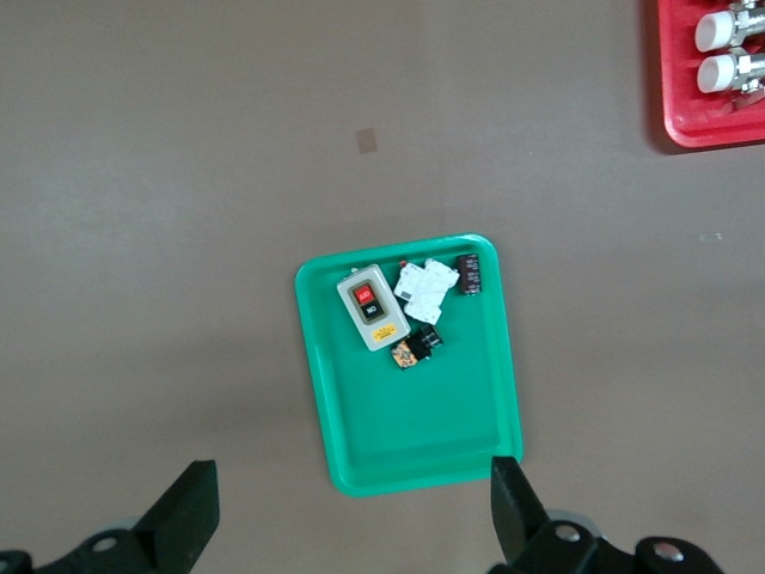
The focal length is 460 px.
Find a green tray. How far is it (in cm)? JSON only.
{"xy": [423, 425], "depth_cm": 64.8}
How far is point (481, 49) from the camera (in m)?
0.589
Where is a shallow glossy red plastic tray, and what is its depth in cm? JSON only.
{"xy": [699, 120], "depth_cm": 60.1}
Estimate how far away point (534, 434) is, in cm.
65.0
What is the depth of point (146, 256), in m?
0.626
